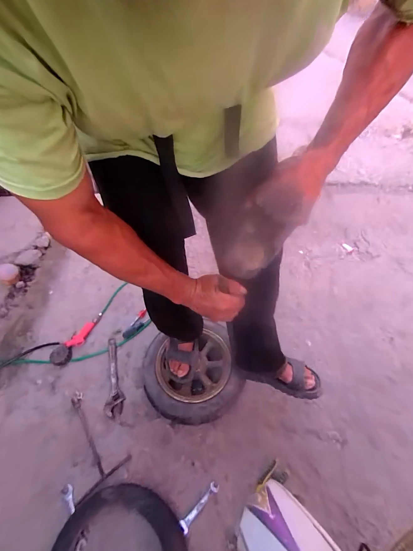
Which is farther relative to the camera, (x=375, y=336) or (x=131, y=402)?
(x=375, y=336)

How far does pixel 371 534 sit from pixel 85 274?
56.66 inches

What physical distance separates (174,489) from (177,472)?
44 millimetres

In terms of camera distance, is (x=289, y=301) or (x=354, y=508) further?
(x=289, y=301)

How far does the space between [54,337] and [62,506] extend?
58.3cm

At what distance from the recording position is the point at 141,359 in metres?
0.999

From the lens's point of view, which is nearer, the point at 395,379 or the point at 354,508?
the point at 354,508

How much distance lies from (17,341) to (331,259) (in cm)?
159.8

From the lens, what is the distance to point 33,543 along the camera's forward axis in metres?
0.684

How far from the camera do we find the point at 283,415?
0.898 metres

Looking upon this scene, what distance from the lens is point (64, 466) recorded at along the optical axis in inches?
31.76

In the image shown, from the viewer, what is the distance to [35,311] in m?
1.163

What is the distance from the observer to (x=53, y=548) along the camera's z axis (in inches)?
26.38

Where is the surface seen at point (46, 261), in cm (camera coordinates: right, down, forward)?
(-85.2, -7.3, 132.1)

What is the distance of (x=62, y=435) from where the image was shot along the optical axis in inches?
34.02

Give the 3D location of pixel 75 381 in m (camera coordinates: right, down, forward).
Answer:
(-0.503, 0.409, 0.952)

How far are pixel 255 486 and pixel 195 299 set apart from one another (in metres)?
0.704

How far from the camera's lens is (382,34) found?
30.6cm

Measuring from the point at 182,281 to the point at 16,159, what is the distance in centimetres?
30.0

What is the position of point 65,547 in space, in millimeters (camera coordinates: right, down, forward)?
(-382, 736, 670)

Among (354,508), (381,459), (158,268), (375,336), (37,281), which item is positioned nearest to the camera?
(158,268)

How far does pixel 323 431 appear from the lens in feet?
2.815

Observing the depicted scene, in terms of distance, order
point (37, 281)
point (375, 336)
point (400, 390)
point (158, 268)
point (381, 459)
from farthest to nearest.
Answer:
1. point (37, 281)
2. point (375, 336)
3. point (400, 390)
4. point (381, 459)
5. point (158, 268)
